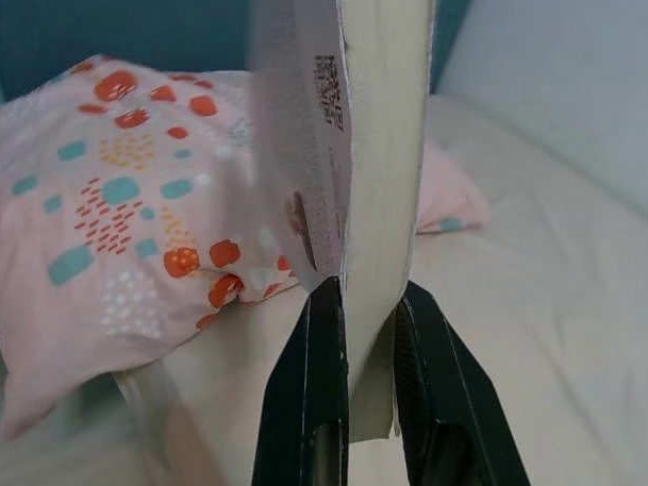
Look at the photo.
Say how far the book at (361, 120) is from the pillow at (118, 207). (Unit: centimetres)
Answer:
Somewhere around 36.8 centimetres.
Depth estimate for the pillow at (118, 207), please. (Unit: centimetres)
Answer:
The camera is 39.0 centimetres from the pillow at (118, 207).
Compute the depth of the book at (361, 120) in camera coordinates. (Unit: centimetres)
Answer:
The depth is 7.4 centimetres.
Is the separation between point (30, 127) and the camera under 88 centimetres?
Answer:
Yes.
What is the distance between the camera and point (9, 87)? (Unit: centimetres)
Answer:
Approximately 56.5 centimetres.
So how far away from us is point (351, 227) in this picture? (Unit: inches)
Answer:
I'd say 3.1 inches.
